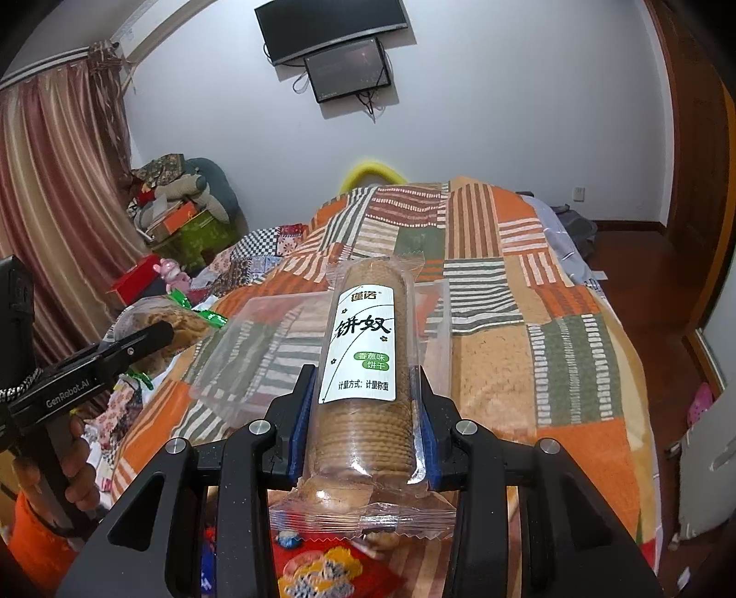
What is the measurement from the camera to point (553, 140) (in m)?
1.10

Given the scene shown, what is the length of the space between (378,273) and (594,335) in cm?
26.1

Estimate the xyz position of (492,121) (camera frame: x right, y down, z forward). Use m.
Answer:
(0.698, -0.966, 1.141)

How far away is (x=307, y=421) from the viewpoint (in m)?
0.09

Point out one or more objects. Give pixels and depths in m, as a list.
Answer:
- biscuit pack (363,368): 0.101 m

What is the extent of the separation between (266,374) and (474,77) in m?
1.57

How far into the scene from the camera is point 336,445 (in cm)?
8.5

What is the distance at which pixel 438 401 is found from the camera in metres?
0.10

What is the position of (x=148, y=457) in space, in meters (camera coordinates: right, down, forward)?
(-0.311, 0.223, 0.287)

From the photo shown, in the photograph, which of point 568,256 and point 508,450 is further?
point 568,256

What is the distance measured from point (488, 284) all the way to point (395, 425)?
443mm

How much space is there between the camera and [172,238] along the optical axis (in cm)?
136.2

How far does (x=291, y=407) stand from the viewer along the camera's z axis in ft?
0.30

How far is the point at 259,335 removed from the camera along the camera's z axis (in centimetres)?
40.9

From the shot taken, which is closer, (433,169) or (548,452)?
(548,452)

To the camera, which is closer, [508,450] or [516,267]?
[508,450]

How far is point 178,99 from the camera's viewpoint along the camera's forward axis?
122.9cm

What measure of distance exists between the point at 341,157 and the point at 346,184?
16.5cm
